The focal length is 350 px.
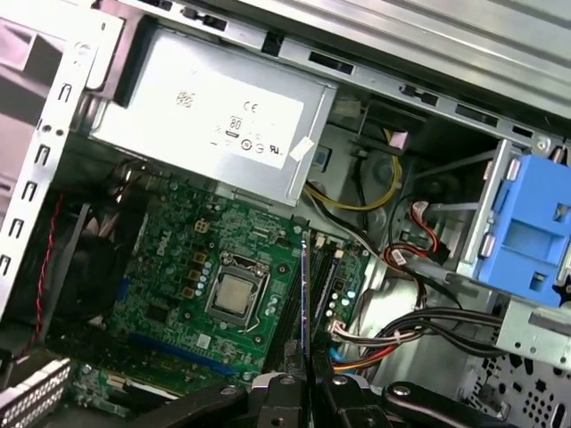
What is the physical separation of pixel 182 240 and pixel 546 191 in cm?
30.0

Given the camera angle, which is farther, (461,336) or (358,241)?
(358,241)

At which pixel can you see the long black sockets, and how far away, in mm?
(323, 285), 343 mm

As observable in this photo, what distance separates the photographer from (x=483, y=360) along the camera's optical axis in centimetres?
36.2

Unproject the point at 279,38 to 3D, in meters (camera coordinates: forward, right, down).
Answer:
(0.207, -0.003, -0.106)

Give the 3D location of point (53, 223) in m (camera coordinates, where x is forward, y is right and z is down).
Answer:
(0.208, -0.138, 0.003)

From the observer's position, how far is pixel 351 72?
8.10 inches

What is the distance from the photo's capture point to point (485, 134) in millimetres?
212

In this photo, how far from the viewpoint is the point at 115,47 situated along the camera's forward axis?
0.661 ft

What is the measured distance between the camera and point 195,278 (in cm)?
34.7

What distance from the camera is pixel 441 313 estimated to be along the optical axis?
29.2 centimetres

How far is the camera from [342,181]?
36.7 centimetres

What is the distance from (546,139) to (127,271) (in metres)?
0.361

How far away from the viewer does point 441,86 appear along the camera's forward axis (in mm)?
202

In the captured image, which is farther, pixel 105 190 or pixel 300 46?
pixel 105 190

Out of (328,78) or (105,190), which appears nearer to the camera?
(328,78)

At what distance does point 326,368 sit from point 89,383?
0.330 metres

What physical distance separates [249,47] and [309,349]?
16.8 cm

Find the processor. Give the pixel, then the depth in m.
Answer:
(234, 295), 0.350 m
